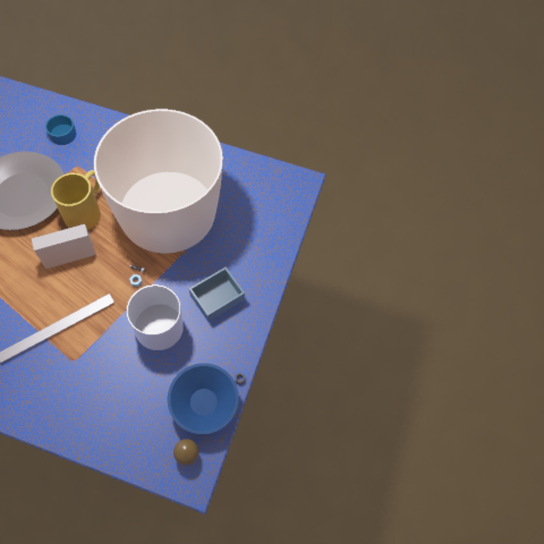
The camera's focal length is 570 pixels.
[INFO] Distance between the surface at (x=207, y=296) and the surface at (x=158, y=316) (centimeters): 10
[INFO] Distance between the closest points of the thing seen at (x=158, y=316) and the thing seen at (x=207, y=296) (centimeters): 3
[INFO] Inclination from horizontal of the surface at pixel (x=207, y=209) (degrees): 85
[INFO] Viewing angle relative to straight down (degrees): 27
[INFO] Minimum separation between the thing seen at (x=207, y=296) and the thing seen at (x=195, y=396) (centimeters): 9
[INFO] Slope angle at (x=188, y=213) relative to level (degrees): 88
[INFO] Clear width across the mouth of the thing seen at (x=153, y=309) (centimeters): 9
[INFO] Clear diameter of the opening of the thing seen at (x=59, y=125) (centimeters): 5
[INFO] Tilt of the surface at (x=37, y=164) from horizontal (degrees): 28
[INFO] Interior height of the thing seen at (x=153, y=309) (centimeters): 8
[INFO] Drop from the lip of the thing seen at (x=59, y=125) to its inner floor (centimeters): 3
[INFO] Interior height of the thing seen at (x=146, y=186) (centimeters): 16
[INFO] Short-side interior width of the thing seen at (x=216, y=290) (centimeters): 6
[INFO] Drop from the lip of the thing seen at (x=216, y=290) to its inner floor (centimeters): 3
